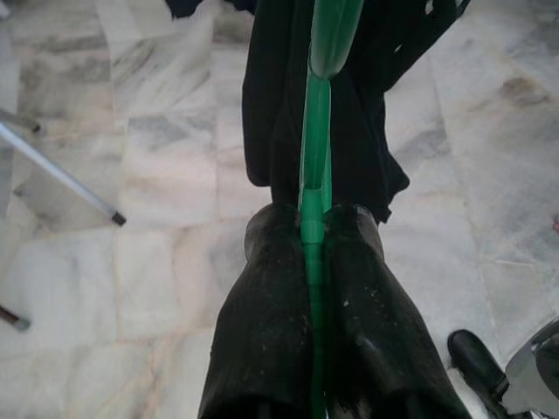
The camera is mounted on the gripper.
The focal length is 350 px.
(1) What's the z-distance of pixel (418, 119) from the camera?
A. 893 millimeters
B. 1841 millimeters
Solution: A.
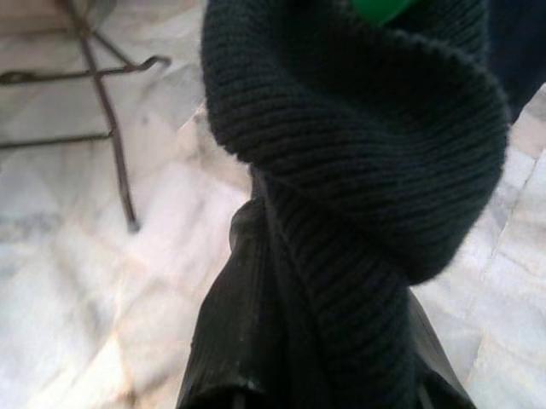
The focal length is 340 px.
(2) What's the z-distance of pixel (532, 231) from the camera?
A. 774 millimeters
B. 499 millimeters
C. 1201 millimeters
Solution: A.
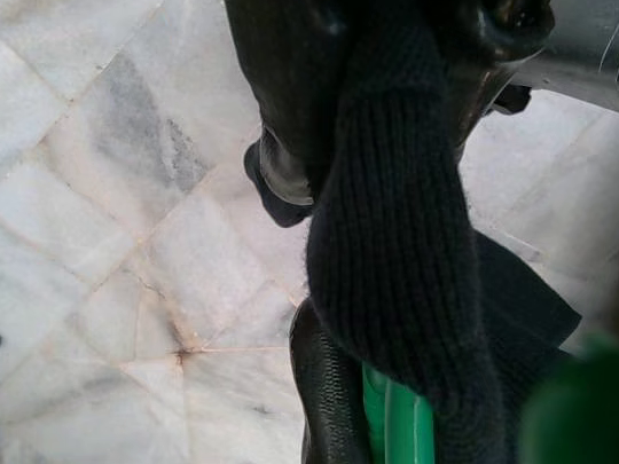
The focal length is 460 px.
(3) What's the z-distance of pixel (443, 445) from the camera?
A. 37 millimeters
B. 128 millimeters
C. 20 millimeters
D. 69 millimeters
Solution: D.
